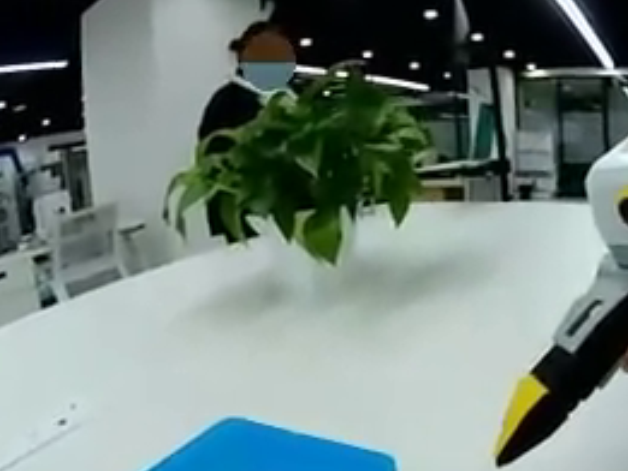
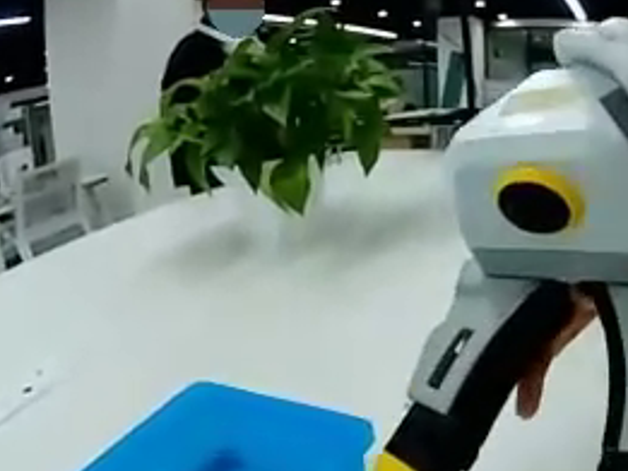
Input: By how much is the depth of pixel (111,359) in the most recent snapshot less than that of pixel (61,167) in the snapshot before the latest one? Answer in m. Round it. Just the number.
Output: 5.1
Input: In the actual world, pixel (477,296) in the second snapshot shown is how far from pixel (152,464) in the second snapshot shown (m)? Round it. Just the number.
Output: 0.2
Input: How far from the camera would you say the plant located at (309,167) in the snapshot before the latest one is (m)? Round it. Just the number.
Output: 0.6
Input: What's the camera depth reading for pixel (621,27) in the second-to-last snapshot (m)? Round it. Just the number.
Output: 4.5
